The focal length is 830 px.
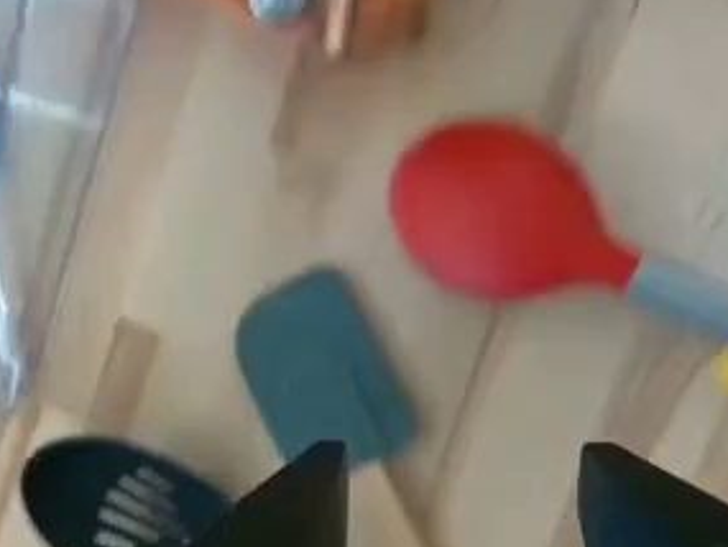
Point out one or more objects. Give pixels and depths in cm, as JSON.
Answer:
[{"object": "grey spatula", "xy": [325, 366], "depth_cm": 35.9}, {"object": "black slotted spoon", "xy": [116, 507], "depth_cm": 36.9}]

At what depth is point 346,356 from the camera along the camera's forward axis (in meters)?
0.36

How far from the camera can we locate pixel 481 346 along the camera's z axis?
0.35 metres

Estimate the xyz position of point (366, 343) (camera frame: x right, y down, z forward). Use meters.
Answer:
(0.001, 0.031, 0.356)

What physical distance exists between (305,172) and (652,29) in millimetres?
156

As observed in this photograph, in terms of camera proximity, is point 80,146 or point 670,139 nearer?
point 670,139

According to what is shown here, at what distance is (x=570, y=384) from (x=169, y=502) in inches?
7.24

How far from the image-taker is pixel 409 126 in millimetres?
359

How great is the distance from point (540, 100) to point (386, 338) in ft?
0.39

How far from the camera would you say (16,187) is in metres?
0.40

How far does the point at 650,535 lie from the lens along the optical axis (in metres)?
0.08

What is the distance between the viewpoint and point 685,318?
29.8cm

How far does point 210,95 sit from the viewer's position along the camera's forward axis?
14.96 inches

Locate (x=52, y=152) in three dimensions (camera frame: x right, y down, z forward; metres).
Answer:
(-0.146, -0.056, 0.397)

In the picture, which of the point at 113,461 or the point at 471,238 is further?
the point at 113,461

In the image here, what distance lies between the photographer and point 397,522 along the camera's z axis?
1.168ft

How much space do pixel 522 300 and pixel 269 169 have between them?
0.12 m
